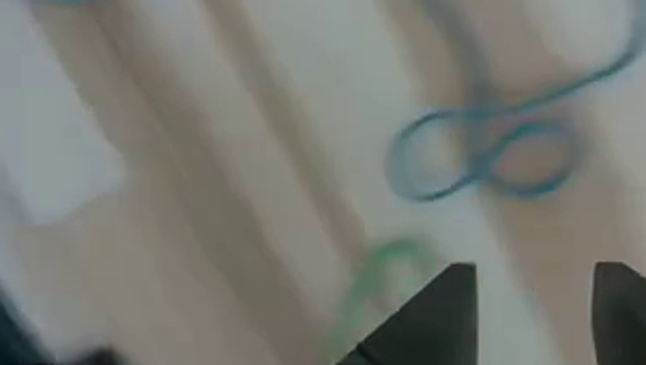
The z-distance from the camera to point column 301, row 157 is 206 mm.
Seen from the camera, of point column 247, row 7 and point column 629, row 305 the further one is point column 247, row 7.
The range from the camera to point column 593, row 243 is 198 mm.
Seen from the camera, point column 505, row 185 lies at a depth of 198 mm.
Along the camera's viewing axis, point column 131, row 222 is 219 mm out.
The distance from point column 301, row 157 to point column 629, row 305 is 133 mm.
